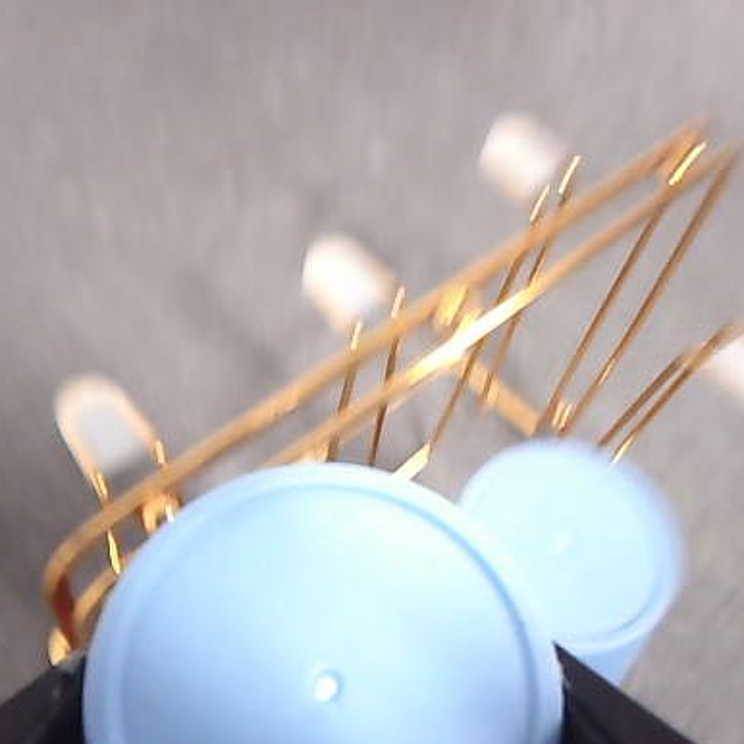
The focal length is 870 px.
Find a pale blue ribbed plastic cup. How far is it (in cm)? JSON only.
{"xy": [322, 683], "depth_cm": 10.5}
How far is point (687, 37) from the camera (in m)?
0.575
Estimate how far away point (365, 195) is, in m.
0.483
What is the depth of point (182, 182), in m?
0.476
